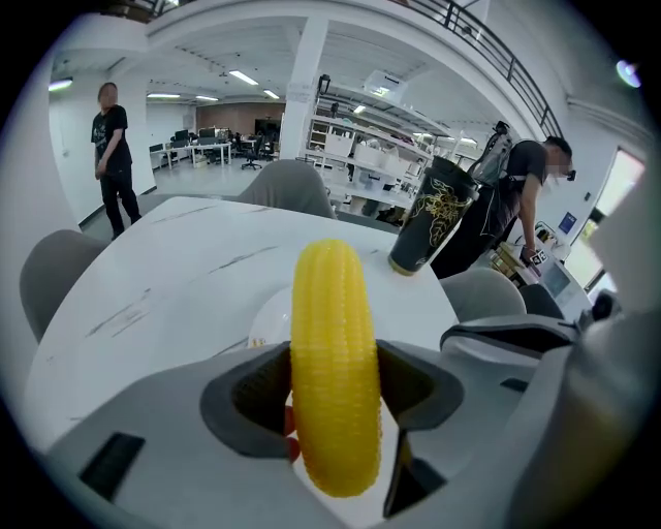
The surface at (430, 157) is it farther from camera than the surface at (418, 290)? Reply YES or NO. YES
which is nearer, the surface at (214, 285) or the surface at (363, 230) the surface at (214, 285)
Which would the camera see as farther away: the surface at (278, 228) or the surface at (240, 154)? the surface at (240, 154)
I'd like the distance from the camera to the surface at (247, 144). 4.659 meters
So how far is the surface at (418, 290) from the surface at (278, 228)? 0.289 meters
